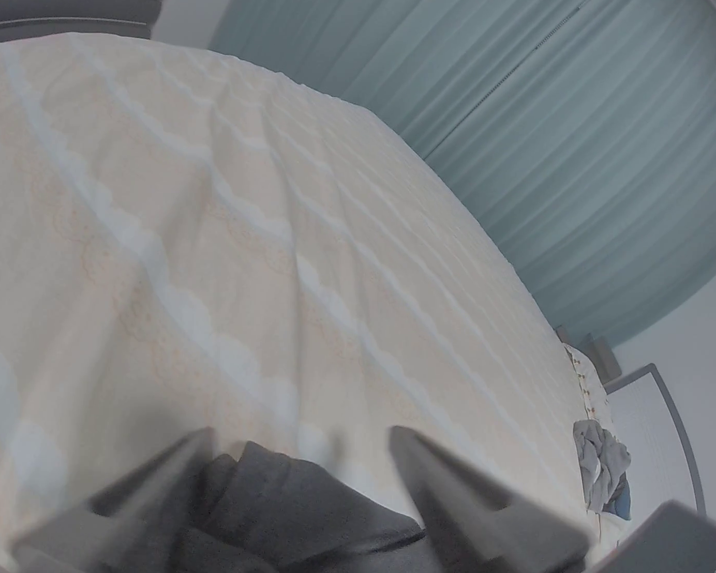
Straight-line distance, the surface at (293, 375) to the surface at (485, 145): 1456 mm.
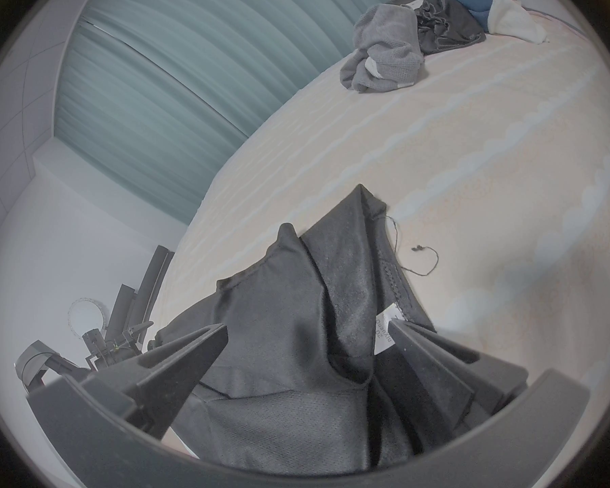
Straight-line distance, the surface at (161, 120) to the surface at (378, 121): 1808 mm.
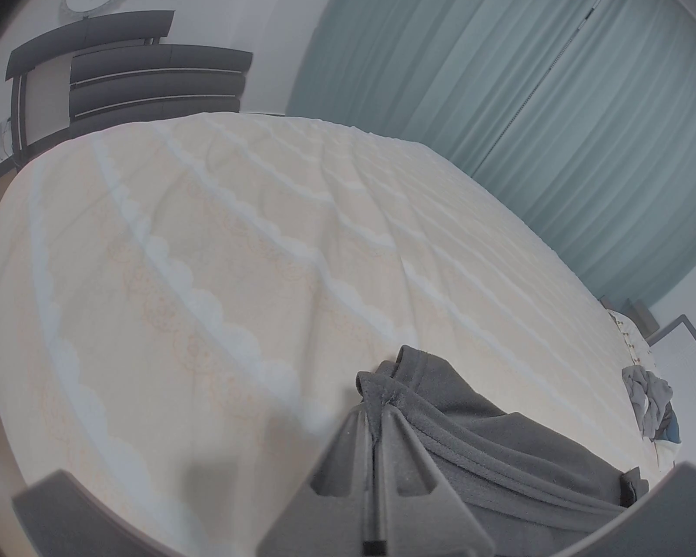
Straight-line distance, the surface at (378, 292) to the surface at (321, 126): 450 mm.
